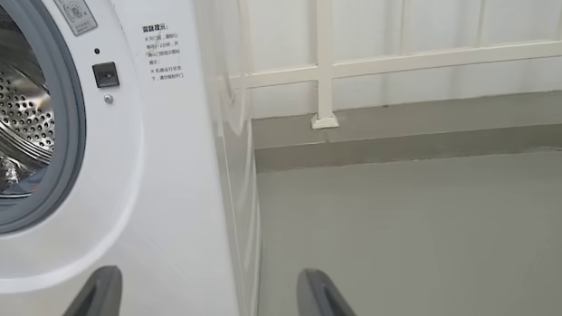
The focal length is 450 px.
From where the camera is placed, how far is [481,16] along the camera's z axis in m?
1.23

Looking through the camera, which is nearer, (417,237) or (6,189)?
(6,189)

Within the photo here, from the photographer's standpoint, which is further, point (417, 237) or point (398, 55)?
point (398, 55)

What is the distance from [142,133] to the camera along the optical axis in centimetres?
41.7

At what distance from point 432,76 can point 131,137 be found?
1.11 meters

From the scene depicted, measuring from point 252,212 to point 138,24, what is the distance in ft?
1.33

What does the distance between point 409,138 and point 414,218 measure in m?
0.31

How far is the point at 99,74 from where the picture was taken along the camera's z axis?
15.67 inches

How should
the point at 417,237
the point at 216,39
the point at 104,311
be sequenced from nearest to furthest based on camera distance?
1. the point at 104,311
2. the point at 216,39
3. the point at 417,237

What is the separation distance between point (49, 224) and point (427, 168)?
0.96m

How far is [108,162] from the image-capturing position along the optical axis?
1.428 feet

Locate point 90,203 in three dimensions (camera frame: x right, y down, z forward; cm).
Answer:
(-20.4, 4.7, 45.6)

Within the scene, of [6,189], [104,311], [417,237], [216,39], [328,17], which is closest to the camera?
[104,311]

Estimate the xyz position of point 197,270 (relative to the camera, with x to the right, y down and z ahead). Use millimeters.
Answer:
(-89, 122, 472)

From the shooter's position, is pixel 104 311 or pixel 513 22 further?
pixel 513 22

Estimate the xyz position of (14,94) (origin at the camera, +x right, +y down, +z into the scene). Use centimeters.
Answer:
(-43.2, -10.8, 68.0)

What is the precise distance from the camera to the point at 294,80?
3.877 feet

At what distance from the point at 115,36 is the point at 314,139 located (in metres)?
0.87

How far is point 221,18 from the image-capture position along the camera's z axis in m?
0.48

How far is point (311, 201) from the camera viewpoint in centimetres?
107.8

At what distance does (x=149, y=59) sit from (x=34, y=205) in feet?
0.73

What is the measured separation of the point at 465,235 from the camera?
0.91 m

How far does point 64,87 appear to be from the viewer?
40.3 centimetres
